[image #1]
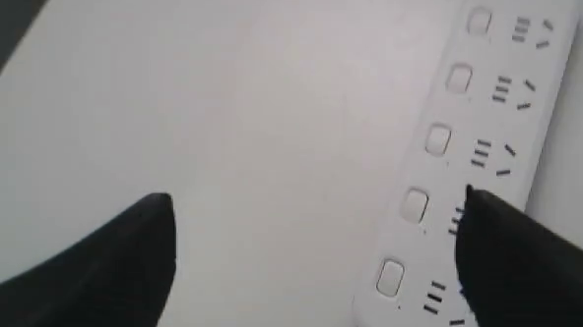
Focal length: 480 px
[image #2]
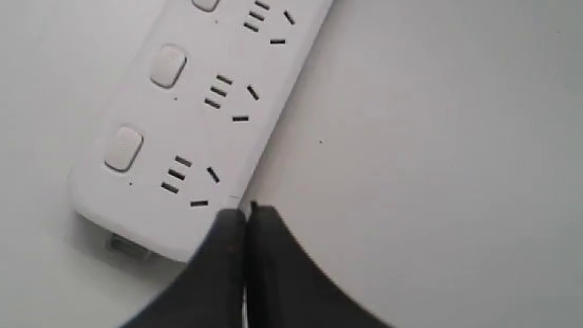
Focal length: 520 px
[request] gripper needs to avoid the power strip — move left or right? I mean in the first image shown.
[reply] Left.
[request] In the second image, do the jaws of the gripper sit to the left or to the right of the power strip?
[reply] Right.
